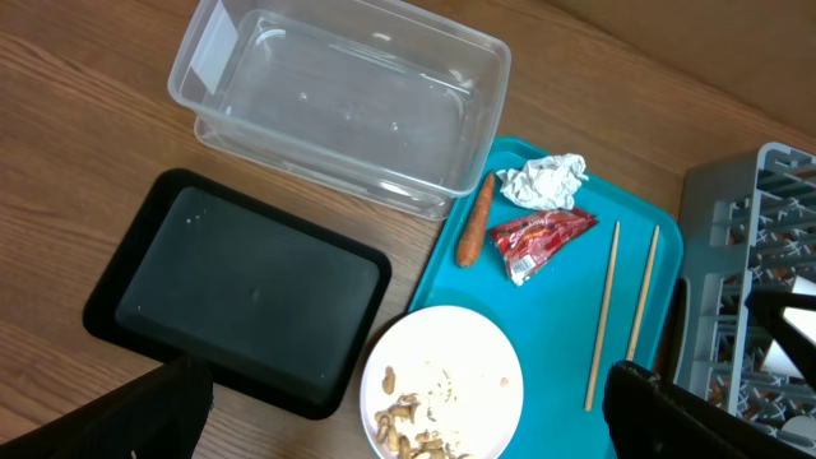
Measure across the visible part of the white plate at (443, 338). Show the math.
Real span ≈ 18.6 cm
Edges: (362, 382), (522, 382)
Apparent span = 522 − 362 = 160 px
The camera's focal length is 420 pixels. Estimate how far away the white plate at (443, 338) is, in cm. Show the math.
Distance = focal length × real span / apparent span = 420 × 18.6 / 160 = 48.8 cm
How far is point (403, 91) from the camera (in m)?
0.53
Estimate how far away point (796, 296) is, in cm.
28.2
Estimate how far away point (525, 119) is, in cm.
55.5
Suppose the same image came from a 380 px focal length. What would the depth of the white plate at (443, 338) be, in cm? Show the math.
Distance = focal length × real span / apparent span = 380 × 18.6 / 160 = 44.2 cm
